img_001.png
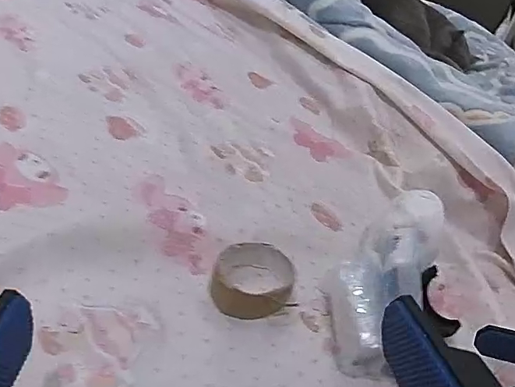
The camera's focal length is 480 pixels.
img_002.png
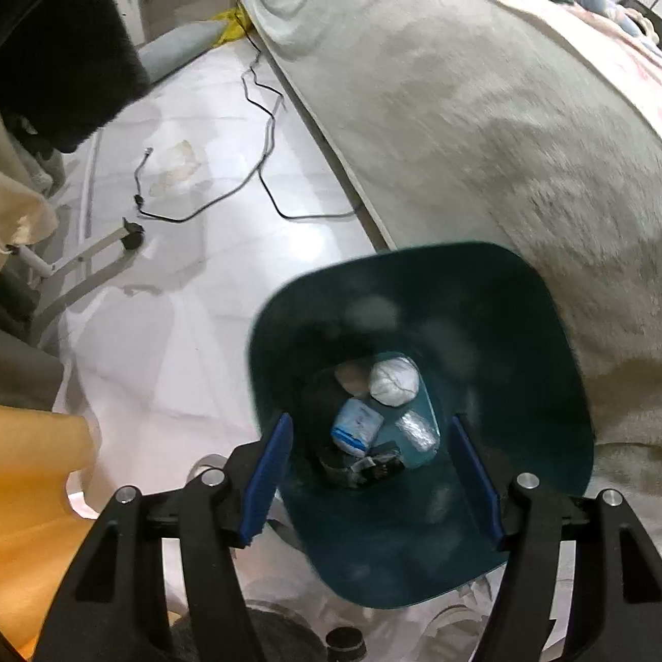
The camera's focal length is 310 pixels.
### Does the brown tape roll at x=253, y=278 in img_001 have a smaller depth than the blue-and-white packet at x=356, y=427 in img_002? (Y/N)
Y

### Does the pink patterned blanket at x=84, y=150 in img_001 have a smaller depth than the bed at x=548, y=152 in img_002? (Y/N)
N

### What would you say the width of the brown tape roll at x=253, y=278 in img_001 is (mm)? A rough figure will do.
49

